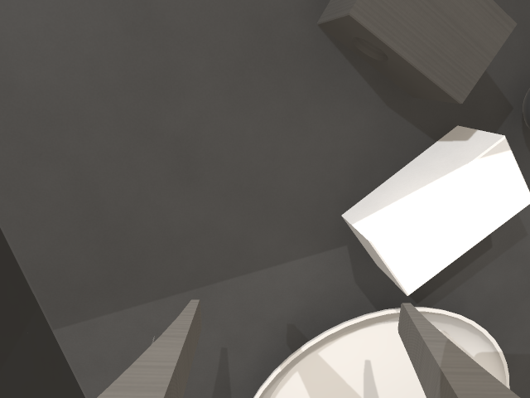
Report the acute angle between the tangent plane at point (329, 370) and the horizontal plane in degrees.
approximately 0 degrees
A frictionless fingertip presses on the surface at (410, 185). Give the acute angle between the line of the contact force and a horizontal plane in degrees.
approximately 0 degrees
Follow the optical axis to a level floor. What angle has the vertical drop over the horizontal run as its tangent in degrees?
approximately 68 degrees
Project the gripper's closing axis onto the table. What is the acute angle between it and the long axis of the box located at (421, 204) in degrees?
approximately 36 degrees
